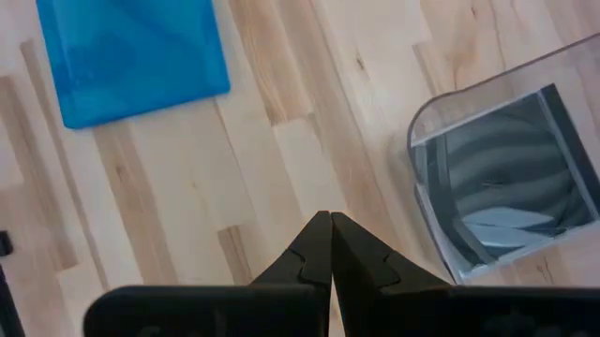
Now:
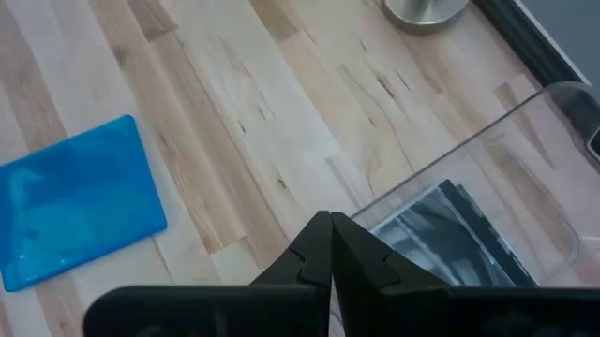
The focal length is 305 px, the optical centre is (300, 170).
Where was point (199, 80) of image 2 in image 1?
out of view
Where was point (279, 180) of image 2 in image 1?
[358, 60]
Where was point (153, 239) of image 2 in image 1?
[214, 101]
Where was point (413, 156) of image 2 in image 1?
[511, 58]
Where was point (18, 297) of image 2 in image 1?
[75, 134]
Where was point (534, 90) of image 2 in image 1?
out of view
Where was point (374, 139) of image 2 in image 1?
[472, 31]
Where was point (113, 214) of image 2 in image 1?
[175, 67]
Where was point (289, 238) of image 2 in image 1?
[358, 122]
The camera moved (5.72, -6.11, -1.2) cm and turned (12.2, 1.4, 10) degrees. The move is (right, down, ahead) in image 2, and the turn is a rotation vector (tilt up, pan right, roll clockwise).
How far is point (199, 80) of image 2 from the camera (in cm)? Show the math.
In image 1: out of view, so can't triangulate
Estimated depth ≈ 35.4 cm
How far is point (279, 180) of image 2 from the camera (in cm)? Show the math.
In image 1: (358, 60)
Lens distortion: small
With the camera's turn undone = (358, 60) rotated by (-12.2, -1.4, -10) degrees = (334, 122)
Disparity in y = 122 − 180 = -58 px
Pixels from centre = 122 − 170 = -48 px
Depth = (focal length × move down − pixels from centre × move ahead) ÷ disparity = (305 × (-6.11) − (-48) × (-1.2)) ÷ (-58) = (-1863.55 − 57.6) ÷ (-58) = -1921.15 ÷ (-58) = 33.1 cm
